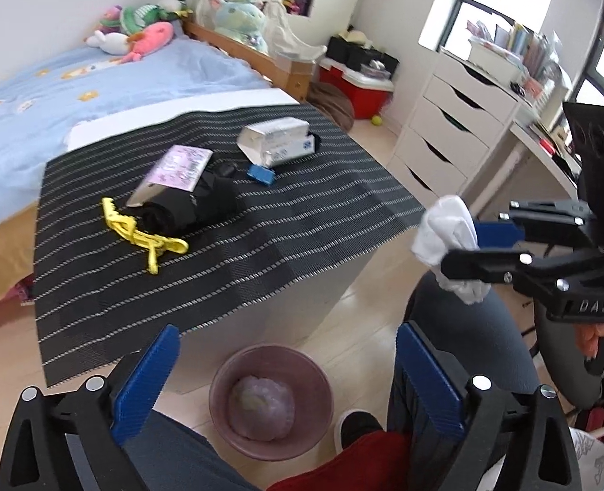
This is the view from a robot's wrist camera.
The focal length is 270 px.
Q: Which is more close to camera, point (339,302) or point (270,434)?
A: point (270,434)
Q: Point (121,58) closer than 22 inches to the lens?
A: no
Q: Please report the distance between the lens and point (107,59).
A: 28.1 inches
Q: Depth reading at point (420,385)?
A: 3.3 inches
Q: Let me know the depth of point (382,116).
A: 64.8 inches
